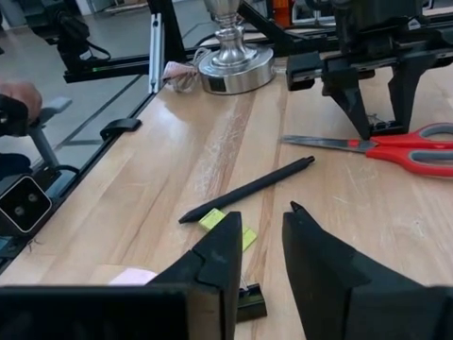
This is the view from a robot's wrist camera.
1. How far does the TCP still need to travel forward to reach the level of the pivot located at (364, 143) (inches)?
8.0 in along the approach axis.
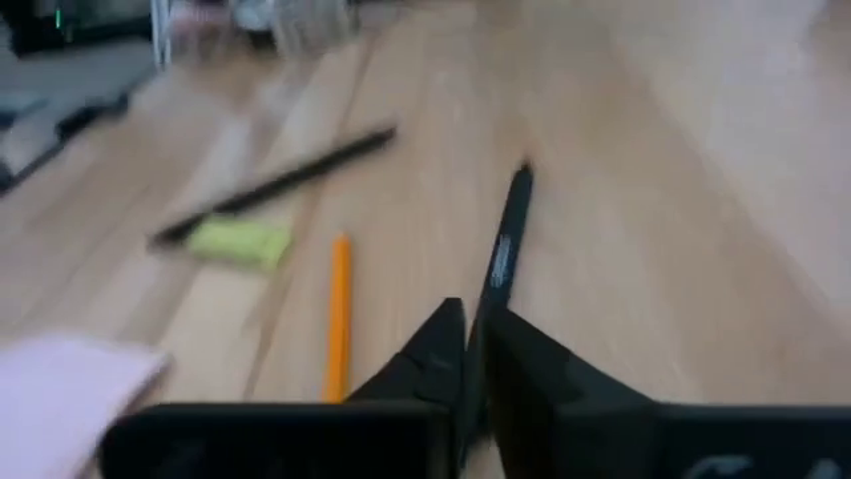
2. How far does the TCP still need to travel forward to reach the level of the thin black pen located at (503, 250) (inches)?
2.6 in along the approach axis.
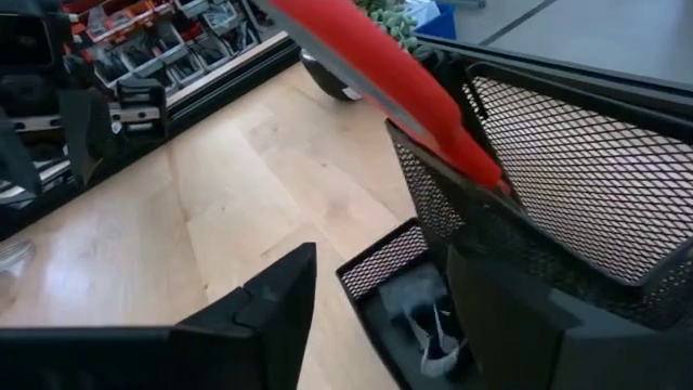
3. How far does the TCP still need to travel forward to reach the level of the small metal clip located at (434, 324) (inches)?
1.6 in along the approach axis.
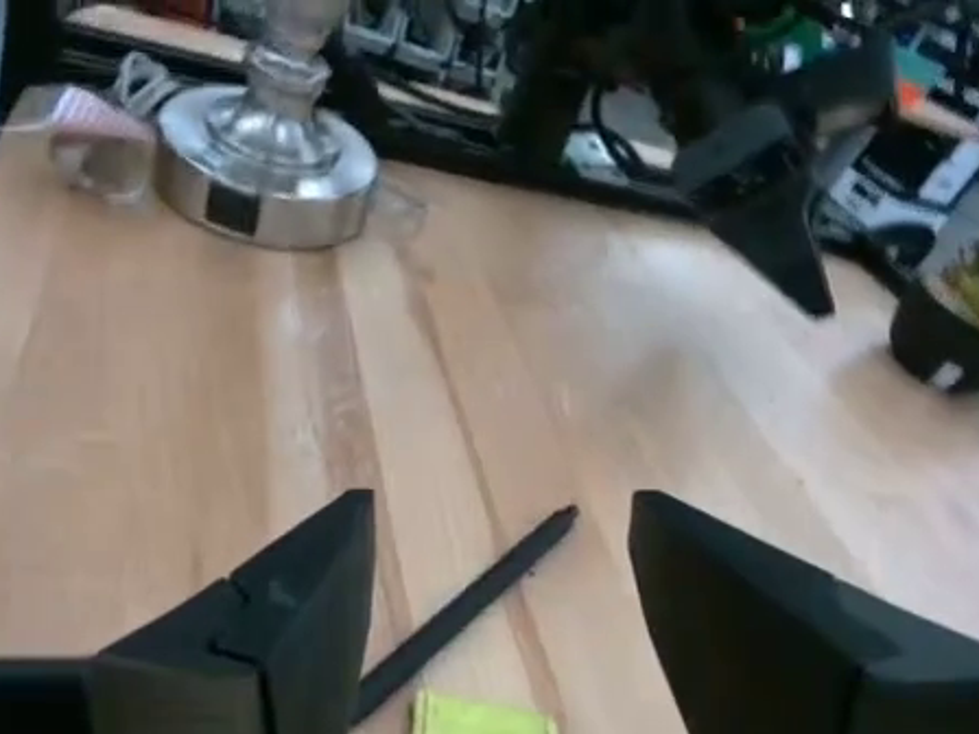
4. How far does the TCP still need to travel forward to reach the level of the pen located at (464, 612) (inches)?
4.4 in along the approach axis.
